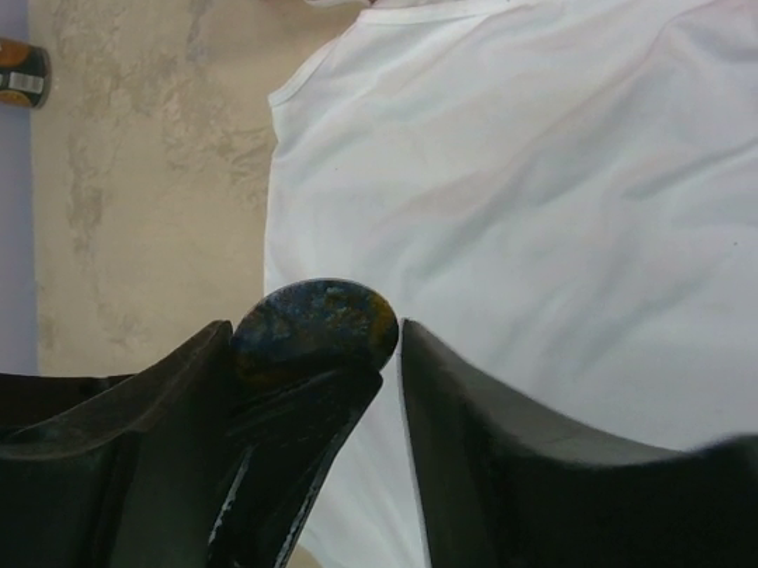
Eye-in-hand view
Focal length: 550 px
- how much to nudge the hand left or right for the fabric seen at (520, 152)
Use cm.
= right by 10.0
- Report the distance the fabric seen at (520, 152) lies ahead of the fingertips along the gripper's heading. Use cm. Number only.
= 13.7
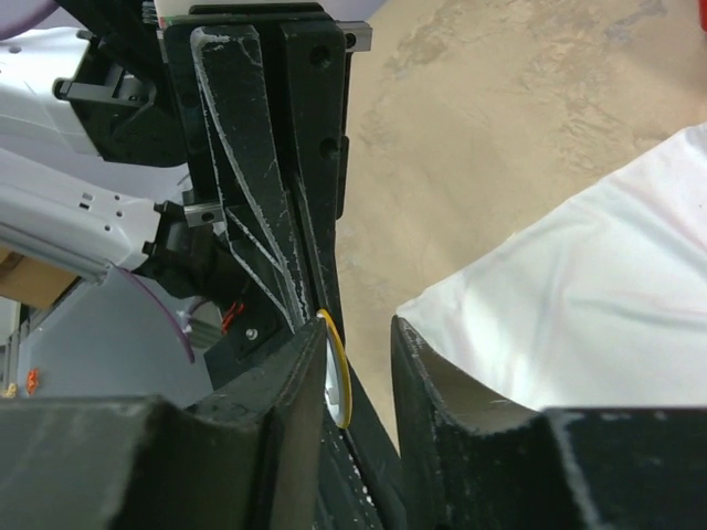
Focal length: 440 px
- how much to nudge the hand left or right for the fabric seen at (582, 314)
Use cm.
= right by 17.9
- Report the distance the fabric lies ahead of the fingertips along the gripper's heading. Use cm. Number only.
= 11.5
